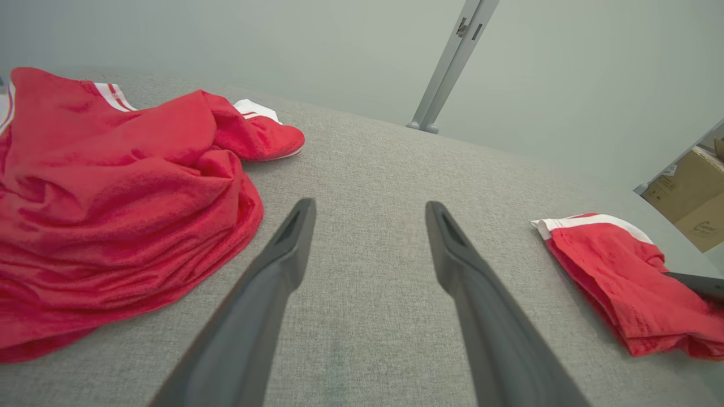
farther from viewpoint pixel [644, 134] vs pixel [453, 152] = Pixel [644, 134]
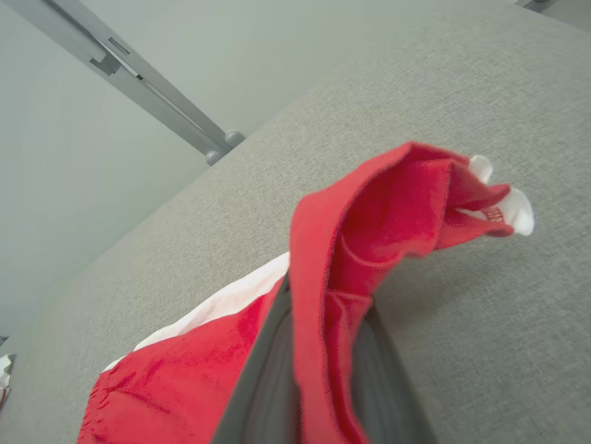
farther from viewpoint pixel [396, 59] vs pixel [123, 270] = Pixel [123, 270]
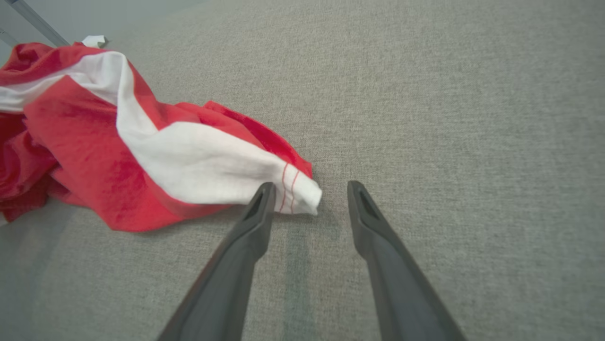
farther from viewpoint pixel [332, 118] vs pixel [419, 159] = Pixel [332, 118]
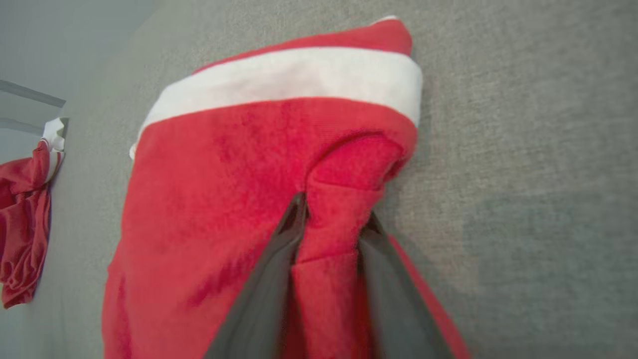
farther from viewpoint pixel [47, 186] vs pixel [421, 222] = Pixel [47, 186]
